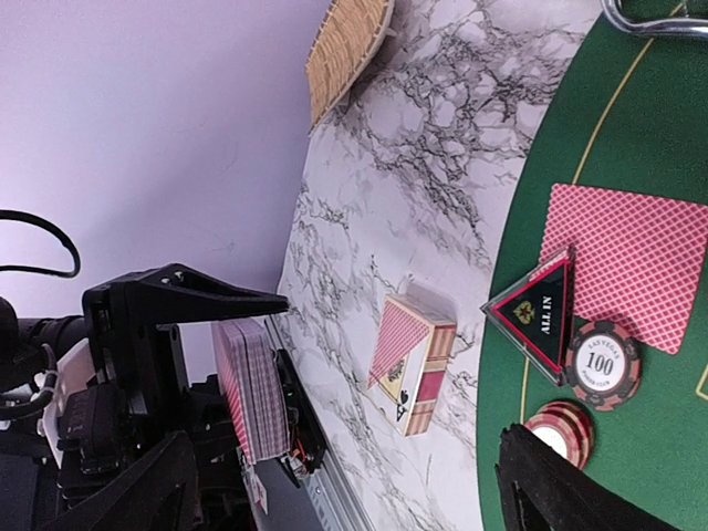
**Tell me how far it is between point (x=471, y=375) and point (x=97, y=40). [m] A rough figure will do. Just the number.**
0.58

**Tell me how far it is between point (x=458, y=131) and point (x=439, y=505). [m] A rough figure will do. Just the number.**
0.27

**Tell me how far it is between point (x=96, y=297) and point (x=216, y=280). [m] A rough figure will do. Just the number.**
0.07

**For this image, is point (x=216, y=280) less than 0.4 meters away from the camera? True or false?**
true

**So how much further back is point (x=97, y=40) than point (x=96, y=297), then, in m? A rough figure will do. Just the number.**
0.23

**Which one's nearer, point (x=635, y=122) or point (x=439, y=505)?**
point (x=635, y=122)

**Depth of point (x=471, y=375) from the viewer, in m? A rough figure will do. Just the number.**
0.23

